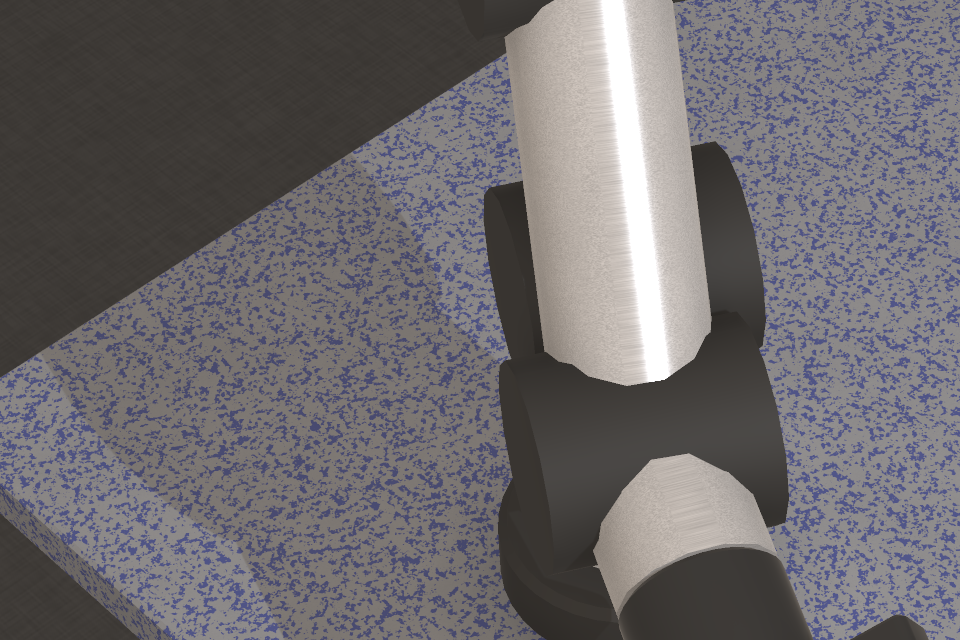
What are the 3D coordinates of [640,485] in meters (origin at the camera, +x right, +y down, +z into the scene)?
(0.062, 0.063, 1.435)

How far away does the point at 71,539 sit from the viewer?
1679 millimetres

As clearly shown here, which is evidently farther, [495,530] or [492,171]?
[492,171]

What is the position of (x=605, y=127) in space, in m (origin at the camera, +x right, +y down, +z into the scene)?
(0.048, -0.074, 1.433)

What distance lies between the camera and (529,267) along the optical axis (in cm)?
147.1

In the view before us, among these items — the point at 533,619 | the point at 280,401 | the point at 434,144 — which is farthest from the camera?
the point at 434,144

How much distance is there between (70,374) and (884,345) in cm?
38.0

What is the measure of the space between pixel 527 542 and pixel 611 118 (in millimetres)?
256

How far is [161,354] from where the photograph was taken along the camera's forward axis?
1756 millimetres

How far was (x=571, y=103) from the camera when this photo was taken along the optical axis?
143.4cm

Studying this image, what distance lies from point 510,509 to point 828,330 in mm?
203

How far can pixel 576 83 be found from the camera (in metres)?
1.432

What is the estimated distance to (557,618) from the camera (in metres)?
1.604

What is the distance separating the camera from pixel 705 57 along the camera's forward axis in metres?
1.882

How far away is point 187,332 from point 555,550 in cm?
37.1

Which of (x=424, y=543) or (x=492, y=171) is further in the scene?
(x=492, y=171)

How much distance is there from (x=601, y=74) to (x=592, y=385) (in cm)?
12.0

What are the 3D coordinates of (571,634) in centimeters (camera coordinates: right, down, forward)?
(3.9, 13.5, 160.6)

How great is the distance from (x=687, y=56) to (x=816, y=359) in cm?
21.8

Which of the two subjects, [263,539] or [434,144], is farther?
[434,144]

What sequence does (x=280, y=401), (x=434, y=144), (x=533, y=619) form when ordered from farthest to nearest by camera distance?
(x=434, y=144) > (x=280, y=401) > (x=533, y=619)

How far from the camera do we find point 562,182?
144.0 cm

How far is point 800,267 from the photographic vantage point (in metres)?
1.776
